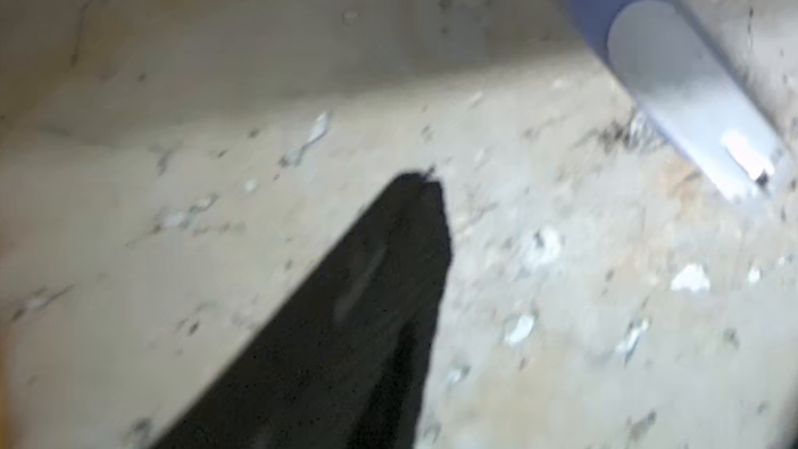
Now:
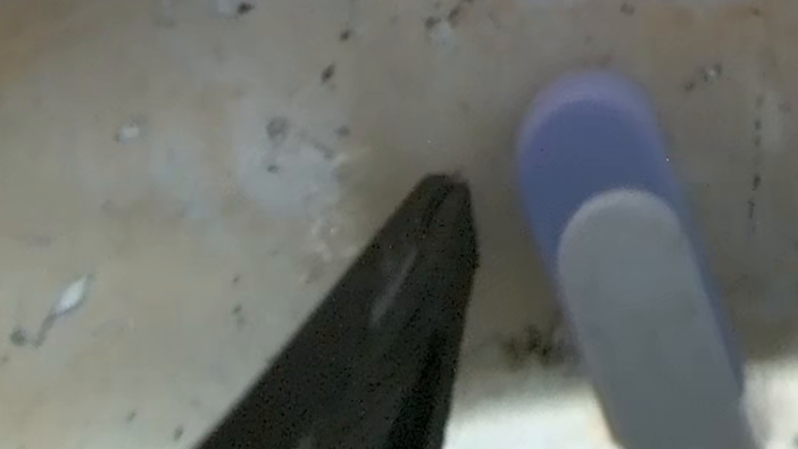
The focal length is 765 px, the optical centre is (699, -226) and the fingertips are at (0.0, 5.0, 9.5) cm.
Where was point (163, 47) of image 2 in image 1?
out of view
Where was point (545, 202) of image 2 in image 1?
[593, 17]
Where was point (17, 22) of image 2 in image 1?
out of view
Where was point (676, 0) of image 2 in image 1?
out of view
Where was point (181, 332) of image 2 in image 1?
[390, 148]
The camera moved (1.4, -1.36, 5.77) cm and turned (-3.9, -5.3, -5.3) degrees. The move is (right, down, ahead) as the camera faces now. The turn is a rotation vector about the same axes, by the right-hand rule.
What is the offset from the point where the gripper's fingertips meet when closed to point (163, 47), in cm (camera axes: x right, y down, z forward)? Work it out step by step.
Same point in image 1: out of view, so can't triangulate
Depth ≈ 9.1 cm
Right of the camera ≈ -6.4 cm
Down from the camera ≈ 3.0 cm
From the fingertips = (right, down, depth) − fingertips = (-6.4, 3.0, 9.1) − (0.0, 5.0, 9.5) = (-6.4, -2.0, -0.4) cm
Would the fingertips close on that exact spot? no
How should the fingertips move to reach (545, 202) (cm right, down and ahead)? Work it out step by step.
Same point in image 1: (593, 17)
Lens distortion: small
Without the rotation = (593, 17) rotated by (3.9, 5.3, 5.3) degrees = (647, -48)
Parallax in y = -48 − 202 = -250 px
Pixels from centre = -48 − (-226) = 178 px
Depth = (focal length × move down − pixels from centre × move ahead) ÷ parallax = (765 × (-1.36) − 178 × 5.77) ÷ (-250) = (-1040.4 − 1027.06) ÷ (-250) = -2067.46 ÷ (-250) = 8.3 cm
Right of the camera ≈ -1.7 cm
Down from the camera ≈ 4.3 cm
From the fingertips = (right, down, depth) − fingertips = (-1.7, 4.3, 8.3) − (0.0, 5.0, 9.5) = (-1.7, -0.7, -1.2) cm
Would the fingertips close on that exact spot? maybe
